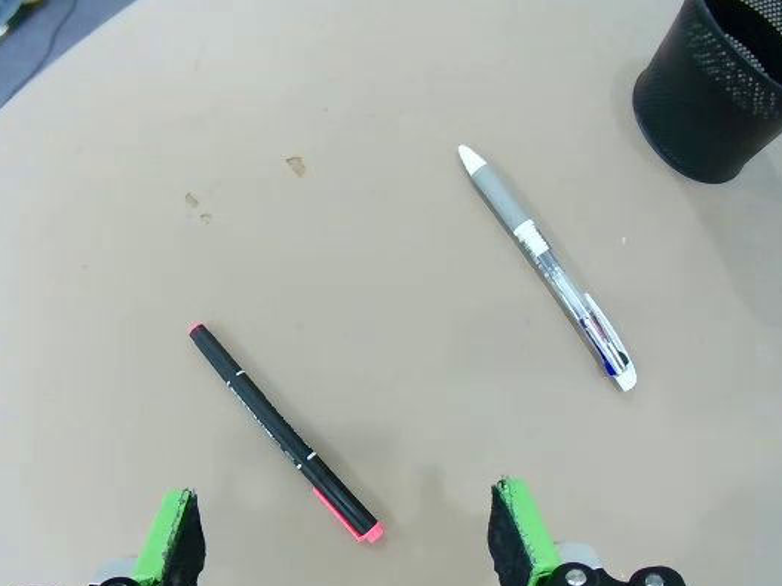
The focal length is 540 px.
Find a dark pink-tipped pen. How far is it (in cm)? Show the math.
Location: (276, 429)
Endpoints: (190, 330), (377, 541)
Apparent span = √((377 − 190)² + (541 − 330)²) = 282 px
Real span ≈ 13.3 cm
Distance = focal length × real span ÷ apparent span = 540 × 13.3 ÷ 282 = 25.5 cm
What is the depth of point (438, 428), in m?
0.24
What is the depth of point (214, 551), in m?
0.25
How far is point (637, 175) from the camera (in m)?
0.24
